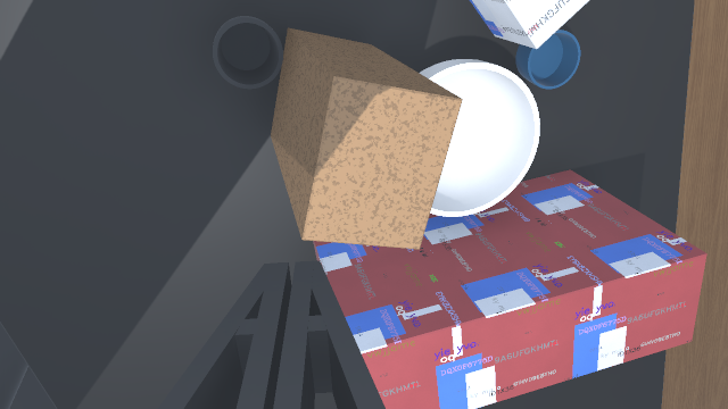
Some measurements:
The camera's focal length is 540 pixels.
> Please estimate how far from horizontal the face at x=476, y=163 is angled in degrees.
~55 degrees
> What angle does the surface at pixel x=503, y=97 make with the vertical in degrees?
~22 degrees
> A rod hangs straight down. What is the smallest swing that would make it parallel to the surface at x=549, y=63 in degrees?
~90 degrees
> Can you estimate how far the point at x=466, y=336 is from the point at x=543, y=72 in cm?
~21.2 cm
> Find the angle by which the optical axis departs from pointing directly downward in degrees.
~28 degrees
